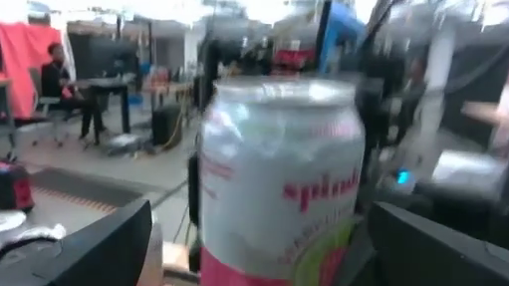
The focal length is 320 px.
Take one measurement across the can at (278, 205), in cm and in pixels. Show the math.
True size ≈ 5.8 cm
Opposite edges: (199, 205), (354, 205)
Size in the image = 354 - 199 = 155 px
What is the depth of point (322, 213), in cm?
11.0
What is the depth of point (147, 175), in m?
3.566
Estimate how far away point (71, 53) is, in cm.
363.3
